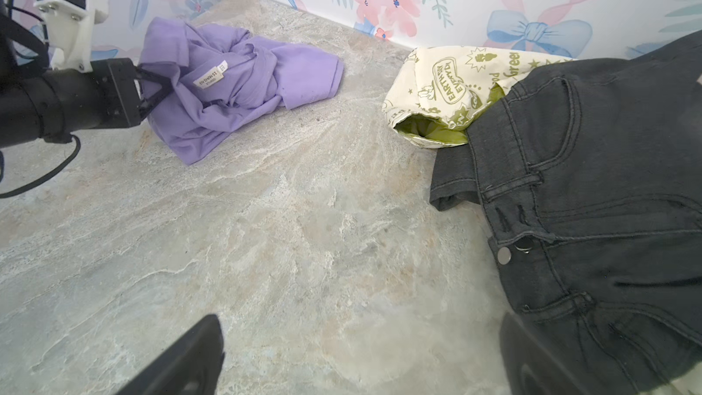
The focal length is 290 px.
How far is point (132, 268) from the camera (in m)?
0.35
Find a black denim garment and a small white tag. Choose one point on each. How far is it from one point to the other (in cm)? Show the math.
Black denim garment: pixel (609, 167), depth ~ 26.6 cm
Small white tag: pixel (214, 75), depth ~ 43.2 cm
Difference across the image ~ 46.0 cm
Depth difference = 43.2 - 26.6 = 16.6 cm
Distance = sqrt(difference across the image**2 + depth difference**2) = sqrt(46.0**2 + 16.6**2) = 48.9 cm
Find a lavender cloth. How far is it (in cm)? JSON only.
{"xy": [290, 75], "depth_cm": 50.2}
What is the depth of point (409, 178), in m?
0.40
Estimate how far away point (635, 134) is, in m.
0.27
